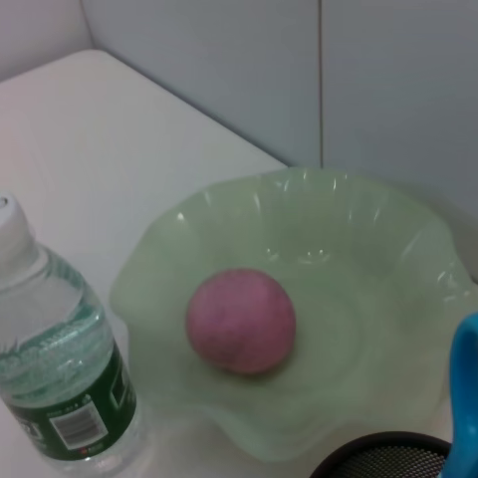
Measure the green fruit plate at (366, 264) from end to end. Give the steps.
True span ≈ 19.6 cm
Edge pixels: (130, 350), (465, 270)
Span in the image = √((465 - 130)² + (350 - 270)²) = 344 px
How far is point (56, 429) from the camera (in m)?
0.291
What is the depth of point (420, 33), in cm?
34.8
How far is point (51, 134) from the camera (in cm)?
59.3
